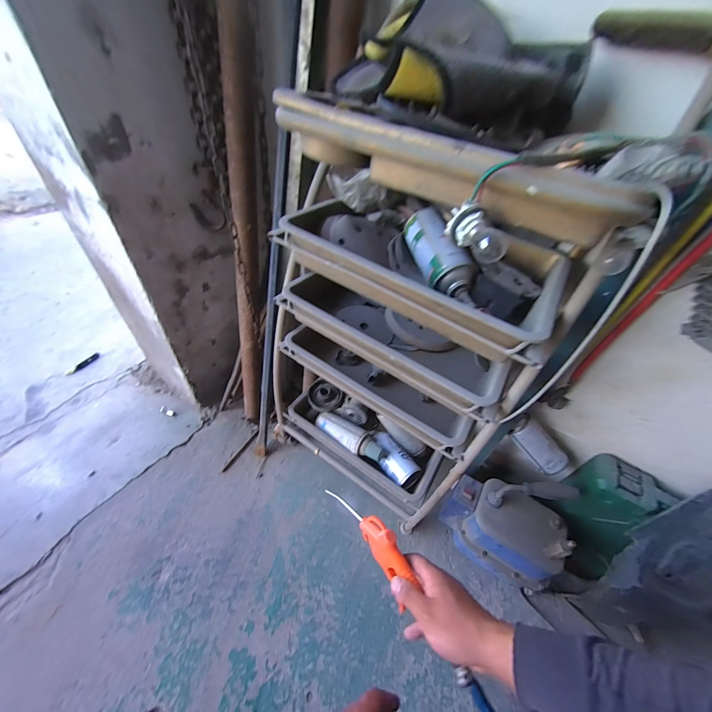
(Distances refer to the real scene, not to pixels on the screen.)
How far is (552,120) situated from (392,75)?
0.256m

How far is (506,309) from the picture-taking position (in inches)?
15.45

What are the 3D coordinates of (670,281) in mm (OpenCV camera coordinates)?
(423, -100, 403)

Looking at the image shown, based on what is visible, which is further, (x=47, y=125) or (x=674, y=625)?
(x=674, y=625)

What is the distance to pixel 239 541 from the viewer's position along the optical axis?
2.257ft

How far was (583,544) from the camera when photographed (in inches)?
26.05

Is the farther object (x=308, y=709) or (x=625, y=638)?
(x=625, y=638)

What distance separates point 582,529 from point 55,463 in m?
1.269

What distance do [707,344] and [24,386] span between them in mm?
1617

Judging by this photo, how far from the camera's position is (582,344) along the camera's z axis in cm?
26.9

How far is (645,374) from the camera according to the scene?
518 mm

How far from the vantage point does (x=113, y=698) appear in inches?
20.12

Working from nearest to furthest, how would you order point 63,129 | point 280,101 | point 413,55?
point 413,55
point 280,101
point 63,129

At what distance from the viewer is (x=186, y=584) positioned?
0.625m

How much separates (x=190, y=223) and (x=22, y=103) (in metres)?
0.251

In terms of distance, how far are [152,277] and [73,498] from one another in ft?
1.856

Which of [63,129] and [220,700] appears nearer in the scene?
[63,129]

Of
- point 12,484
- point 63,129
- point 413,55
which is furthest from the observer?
point 12,484

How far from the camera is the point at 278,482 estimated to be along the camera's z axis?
2.584 ft

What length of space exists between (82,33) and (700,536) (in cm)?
118.2

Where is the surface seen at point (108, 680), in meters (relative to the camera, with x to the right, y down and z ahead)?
(-0.434, 0.570, 0.525)

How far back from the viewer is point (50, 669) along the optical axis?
0.523 m

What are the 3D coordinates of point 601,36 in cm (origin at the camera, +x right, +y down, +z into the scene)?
(27.7, -36.1, 33.9)
